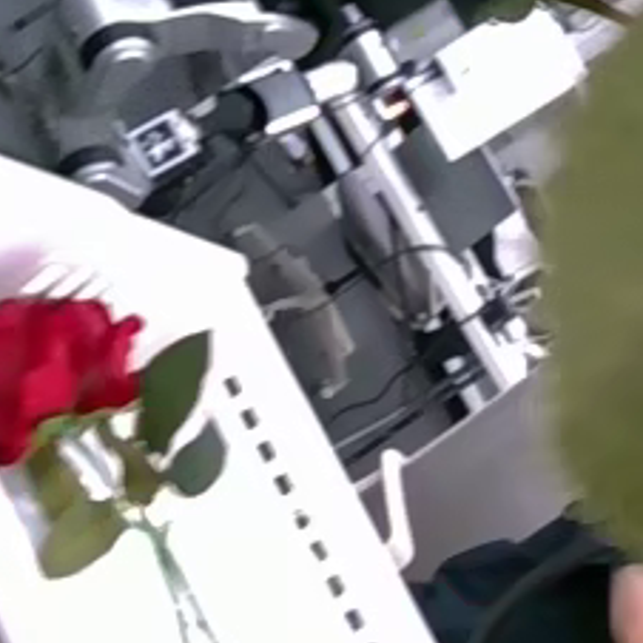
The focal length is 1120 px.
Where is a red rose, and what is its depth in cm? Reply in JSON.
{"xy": [18, 365], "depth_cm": 54.8}
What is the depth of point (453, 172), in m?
2.982
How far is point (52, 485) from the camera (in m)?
0.584
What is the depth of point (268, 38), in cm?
206.2
